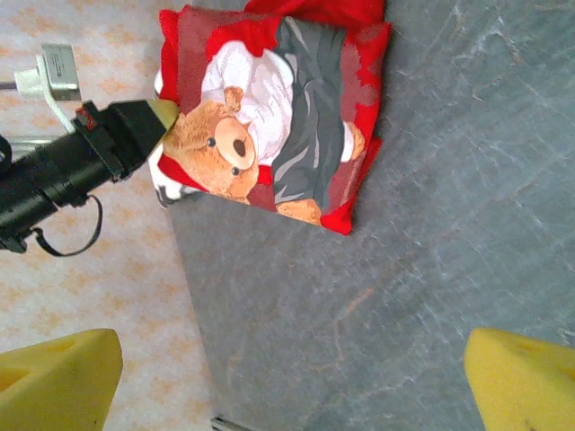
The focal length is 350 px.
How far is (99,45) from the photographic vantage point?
2.023 feet

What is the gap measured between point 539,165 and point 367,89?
131mm

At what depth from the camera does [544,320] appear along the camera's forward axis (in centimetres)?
22.0

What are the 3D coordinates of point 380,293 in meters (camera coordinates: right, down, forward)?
(0.084, 0.076, 0.330)

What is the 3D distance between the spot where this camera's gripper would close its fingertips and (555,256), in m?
0.198

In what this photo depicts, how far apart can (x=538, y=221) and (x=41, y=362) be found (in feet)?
0.823

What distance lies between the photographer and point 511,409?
0.075 metres

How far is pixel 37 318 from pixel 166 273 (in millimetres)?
275

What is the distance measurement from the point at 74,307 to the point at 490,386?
0.870 meters

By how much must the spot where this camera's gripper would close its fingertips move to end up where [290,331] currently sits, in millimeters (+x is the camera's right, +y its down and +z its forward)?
(-1, 125, 378)

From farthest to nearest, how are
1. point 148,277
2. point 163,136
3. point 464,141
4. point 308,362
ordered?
point 148,277
point 308,362
point 163,136
point 464,141

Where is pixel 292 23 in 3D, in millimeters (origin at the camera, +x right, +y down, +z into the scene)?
(1, -156, 288)

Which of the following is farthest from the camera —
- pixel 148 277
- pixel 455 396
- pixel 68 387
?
pixel 148 277

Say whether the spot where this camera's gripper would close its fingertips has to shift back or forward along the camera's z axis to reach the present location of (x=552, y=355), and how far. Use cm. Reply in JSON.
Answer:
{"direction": "back", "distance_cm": 2.0}

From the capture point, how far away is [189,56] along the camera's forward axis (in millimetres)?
349

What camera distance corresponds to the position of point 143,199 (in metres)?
0.912

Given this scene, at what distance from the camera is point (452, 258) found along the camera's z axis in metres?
0.266

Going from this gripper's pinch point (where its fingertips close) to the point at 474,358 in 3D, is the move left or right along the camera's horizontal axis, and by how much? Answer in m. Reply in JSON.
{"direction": "right", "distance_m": 0.047}

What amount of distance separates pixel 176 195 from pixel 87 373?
0.623m

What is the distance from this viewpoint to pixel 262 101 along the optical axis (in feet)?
1.040

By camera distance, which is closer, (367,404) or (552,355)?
(552,355)

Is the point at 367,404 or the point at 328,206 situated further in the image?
the point at 367,404

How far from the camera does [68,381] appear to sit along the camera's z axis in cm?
7.3

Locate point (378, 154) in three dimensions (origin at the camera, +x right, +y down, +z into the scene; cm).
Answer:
(7.7, -5.1, 30.9)

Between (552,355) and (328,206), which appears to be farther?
(328,206)

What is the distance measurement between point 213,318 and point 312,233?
0.402 meters

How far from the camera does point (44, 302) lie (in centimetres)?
73.5
